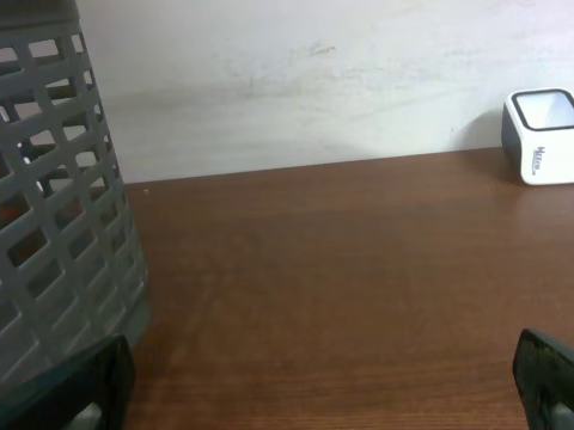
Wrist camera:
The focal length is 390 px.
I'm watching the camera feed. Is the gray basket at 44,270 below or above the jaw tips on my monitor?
above

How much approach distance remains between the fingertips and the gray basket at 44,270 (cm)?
13.4 cm

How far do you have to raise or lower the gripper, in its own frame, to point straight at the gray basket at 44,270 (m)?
down by 0.067 m

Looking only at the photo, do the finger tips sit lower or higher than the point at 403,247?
lower

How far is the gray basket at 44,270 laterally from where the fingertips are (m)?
left by 0.179 m

